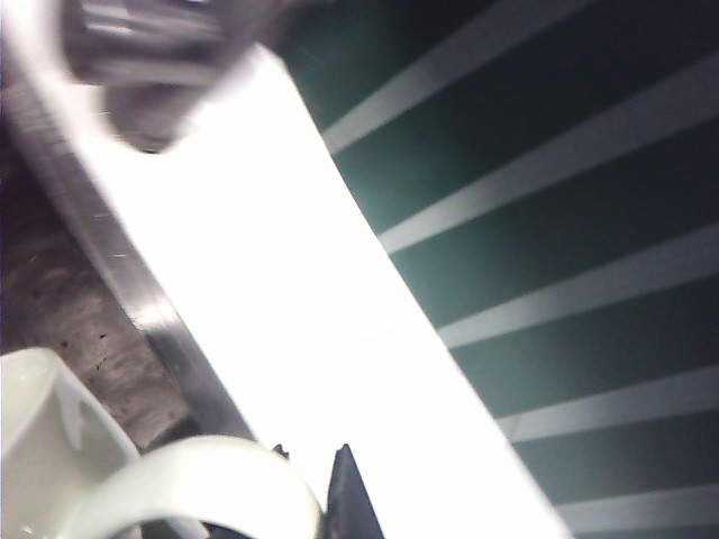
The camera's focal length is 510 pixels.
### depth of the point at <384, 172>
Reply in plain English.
That's 32.1 cm.

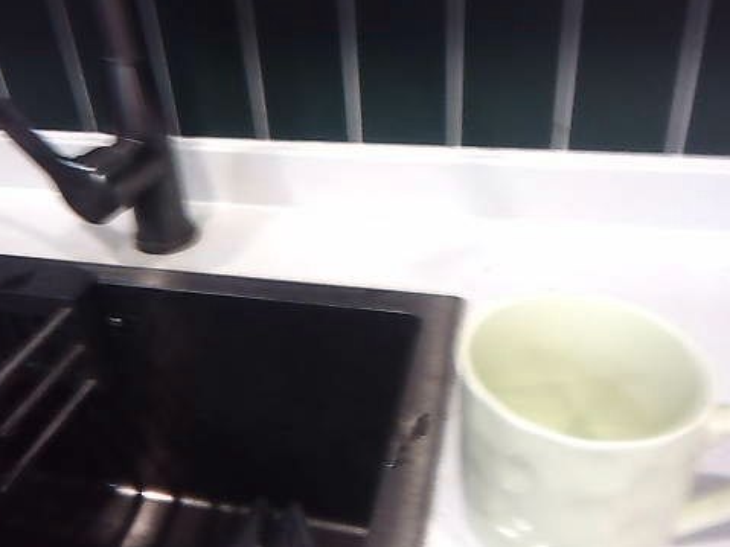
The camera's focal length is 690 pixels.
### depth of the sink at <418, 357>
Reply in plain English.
That's 40.5 cm.

